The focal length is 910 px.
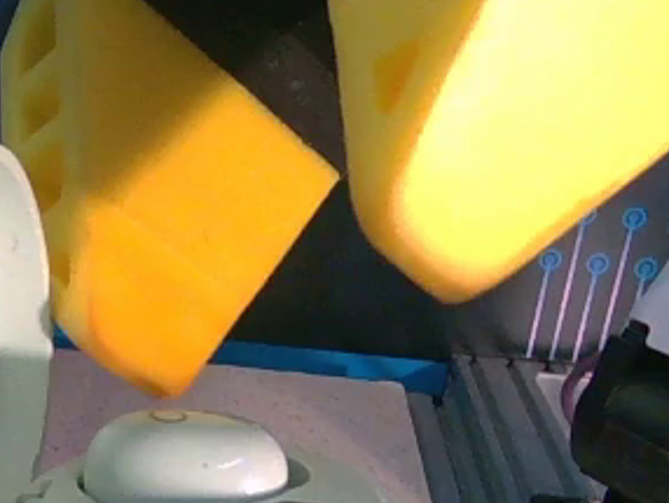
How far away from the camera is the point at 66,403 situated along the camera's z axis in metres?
0.60

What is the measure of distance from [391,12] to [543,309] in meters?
0.70

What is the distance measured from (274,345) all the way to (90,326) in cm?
66.0

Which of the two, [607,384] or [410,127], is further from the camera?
[607,384]

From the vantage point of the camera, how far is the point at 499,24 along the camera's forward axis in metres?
0.07

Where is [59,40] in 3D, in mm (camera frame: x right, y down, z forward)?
(-38, -29, 124)

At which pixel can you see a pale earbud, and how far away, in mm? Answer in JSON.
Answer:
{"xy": [185, 466], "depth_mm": 85}

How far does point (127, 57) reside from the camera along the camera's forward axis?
0.13 metres

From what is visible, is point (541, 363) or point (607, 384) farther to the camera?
point (541, 363)

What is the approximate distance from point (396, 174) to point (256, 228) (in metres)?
0.06

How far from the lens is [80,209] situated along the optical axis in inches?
4.36

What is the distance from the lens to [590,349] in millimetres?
769

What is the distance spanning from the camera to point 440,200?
7.8cm

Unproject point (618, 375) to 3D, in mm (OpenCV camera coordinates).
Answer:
(123, 55, 422)

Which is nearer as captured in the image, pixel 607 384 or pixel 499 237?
pixel 499 237

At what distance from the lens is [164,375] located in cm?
11.2

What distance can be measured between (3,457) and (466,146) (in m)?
0.06

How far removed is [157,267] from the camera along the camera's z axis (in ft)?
0.38
